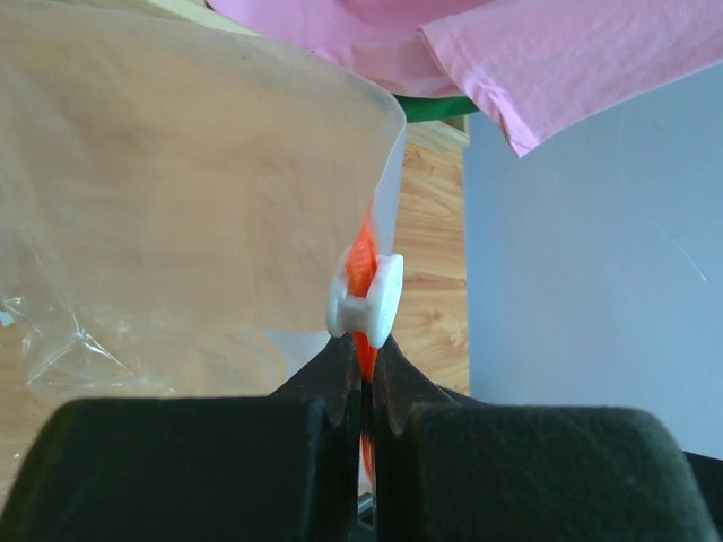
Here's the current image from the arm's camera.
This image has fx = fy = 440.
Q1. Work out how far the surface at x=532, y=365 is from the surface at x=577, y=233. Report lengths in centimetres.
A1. 22.5 cm

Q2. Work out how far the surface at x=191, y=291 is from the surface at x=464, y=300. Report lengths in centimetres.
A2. 49.0 cm

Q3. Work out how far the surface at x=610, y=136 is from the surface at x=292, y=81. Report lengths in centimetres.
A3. 49.7 cm

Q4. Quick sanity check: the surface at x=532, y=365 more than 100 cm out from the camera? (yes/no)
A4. no

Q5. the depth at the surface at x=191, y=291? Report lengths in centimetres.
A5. 36.6 cm

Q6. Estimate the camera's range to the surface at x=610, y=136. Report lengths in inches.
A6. 26.2 in

